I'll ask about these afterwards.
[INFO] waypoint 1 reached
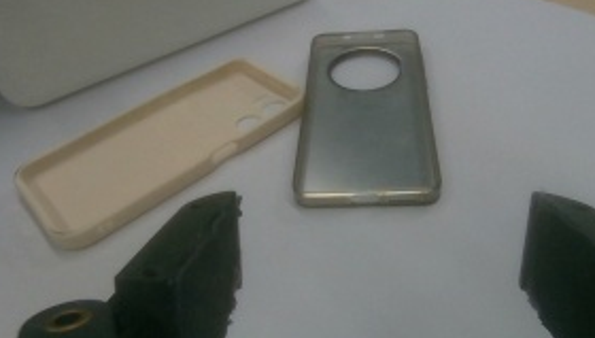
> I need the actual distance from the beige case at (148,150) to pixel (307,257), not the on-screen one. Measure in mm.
About 134 mm apart.
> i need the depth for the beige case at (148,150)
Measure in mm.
Around 297 mm.
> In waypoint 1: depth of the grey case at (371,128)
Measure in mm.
Around 283 mm.
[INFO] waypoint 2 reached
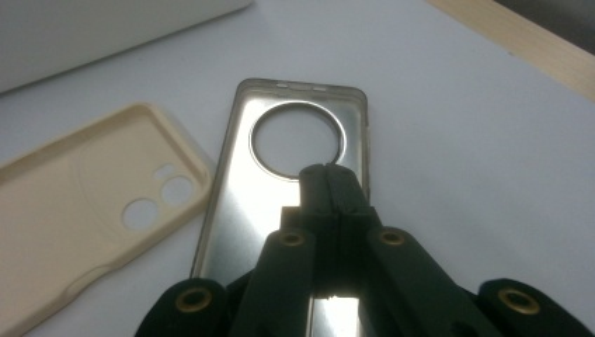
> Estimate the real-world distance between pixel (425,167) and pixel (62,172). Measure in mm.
That's roughly 200 mm.
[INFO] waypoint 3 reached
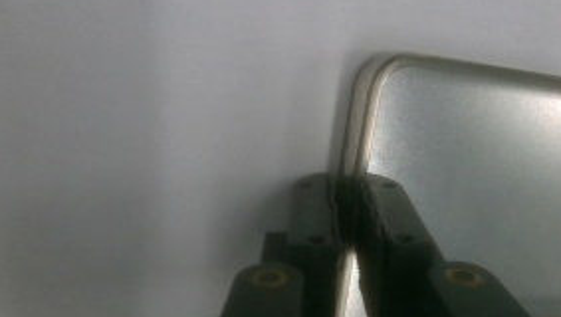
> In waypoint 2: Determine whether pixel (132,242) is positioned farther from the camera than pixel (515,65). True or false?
False
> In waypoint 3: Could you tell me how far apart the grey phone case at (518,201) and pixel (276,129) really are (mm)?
About 63 mm, straight-line.
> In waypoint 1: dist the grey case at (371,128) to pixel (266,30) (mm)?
Somewhere around 160 mm.
